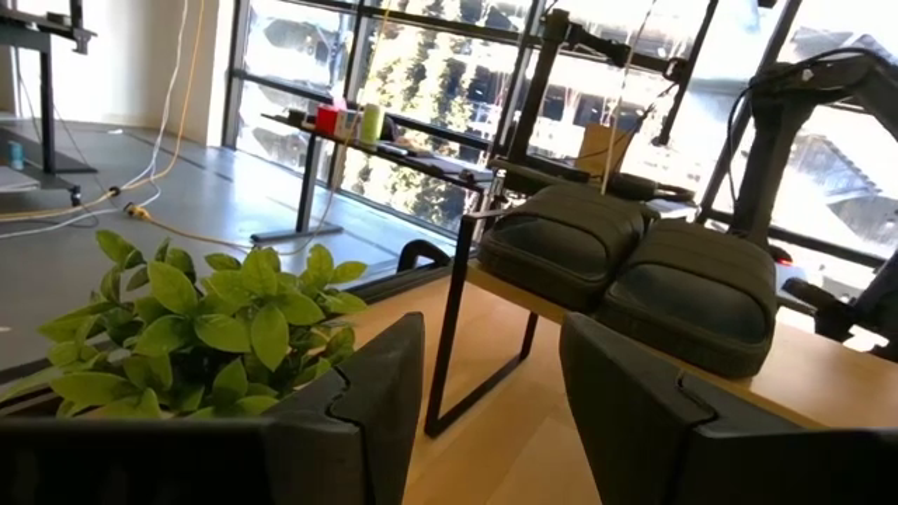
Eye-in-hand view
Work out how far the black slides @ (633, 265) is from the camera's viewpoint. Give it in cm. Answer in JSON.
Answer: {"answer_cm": 27.7}
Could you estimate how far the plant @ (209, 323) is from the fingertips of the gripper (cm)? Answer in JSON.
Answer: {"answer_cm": 14.0}
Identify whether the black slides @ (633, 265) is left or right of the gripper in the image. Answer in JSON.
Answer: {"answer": "right"}
